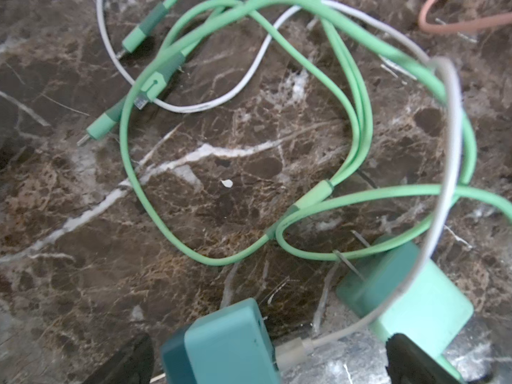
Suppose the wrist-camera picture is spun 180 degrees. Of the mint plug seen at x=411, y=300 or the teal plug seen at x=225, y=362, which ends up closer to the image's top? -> the teal plug
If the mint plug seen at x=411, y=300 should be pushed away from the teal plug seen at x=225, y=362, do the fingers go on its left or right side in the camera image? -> left
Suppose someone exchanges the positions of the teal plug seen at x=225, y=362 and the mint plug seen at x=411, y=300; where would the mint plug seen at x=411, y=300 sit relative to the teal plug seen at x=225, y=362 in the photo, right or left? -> left
